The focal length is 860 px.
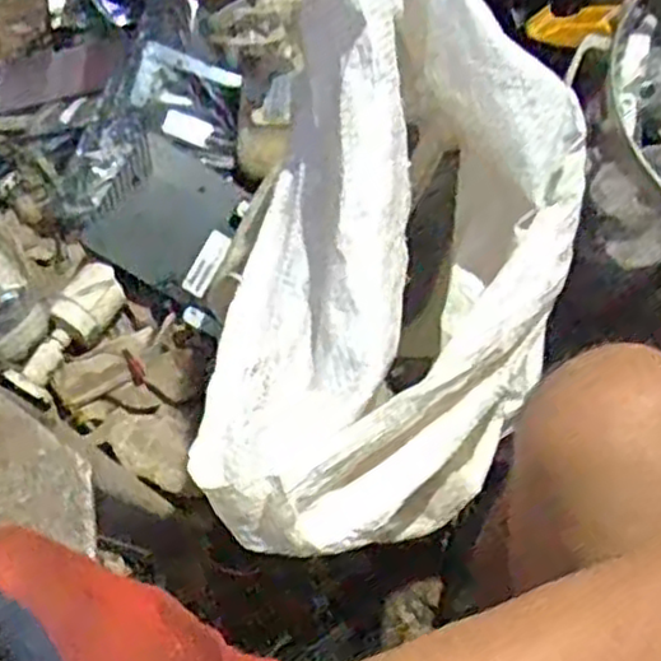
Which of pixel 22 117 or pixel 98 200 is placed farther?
pixel 22 117

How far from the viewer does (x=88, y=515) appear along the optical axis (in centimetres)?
52.7

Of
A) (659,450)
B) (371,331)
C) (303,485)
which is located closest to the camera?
(659,450)

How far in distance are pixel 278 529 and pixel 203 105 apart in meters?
0.687

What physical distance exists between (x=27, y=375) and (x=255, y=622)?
35.7 centimetres

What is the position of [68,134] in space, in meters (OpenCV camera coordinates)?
(-0.311, -0.229, 1.032)

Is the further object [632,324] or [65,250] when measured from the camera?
[65,250]

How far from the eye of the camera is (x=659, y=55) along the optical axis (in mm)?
675

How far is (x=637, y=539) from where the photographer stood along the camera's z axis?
37.0 centimetres

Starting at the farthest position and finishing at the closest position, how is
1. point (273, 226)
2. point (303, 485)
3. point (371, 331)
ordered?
point (273, 226), point (371, 331), point (303, 485)

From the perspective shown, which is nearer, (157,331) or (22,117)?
(157,331)

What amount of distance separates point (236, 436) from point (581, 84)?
0.431 m

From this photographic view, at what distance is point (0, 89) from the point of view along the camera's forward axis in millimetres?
1112

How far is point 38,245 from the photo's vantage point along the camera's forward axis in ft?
3.329

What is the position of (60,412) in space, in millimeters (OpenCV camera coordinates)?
(-290, 88, 901)

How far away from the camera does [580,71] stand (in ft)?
2.348

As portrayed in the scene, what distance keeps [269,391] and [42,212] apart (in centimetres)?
61.5

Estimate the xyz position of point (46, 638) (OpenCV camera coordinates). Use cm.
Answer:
(-7.6, 8.2, 21.8)

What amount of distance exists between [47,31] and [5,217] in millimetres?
273

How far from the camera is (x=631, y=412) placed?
397 mm

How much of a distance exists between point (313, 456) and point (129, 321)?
1.915 feet

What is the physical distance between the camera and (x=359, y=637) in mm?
825

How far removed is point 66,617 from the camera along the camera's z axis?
0.737 feet
